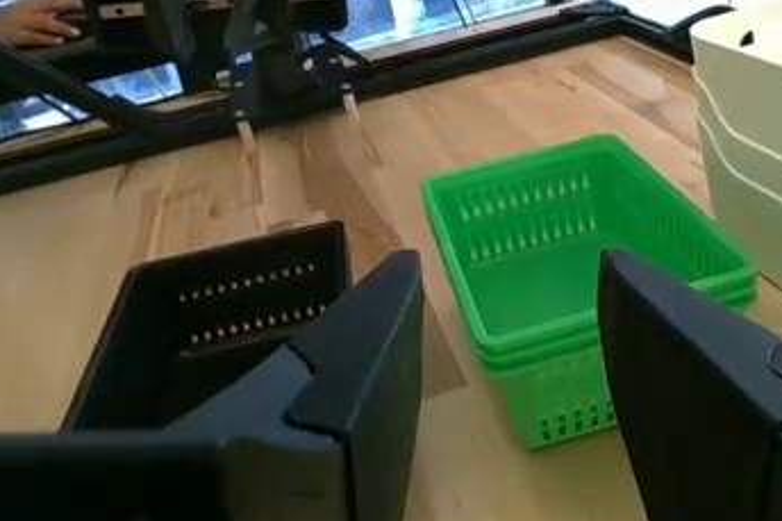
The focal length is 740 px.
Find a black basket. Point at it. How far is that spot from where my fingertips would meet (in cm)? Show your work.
Where the fingertips would meet: at (518, 282), depth ≈ 10.9 cm
Black basket: at (214, 303), depth ≈ 40.7 cm
Forward = object depth - fingertip depth = 40.7 - 10.9 = 29.8 cm
Right of the fingertips ≈ -13.8 cm
Down from the fingertips ≈ 6.3 cm
Total distance = √(forward² + right² + down²) = √(29.8² + (-13.8)² + 6.3²) = 33.4 cm
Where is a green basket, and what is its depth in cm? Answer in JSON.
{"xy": [567, 201], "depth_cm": 44.5}
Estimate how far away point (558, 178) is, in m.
0.439
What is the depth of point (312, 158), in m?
0.652
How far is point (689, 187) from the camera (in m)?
0.492
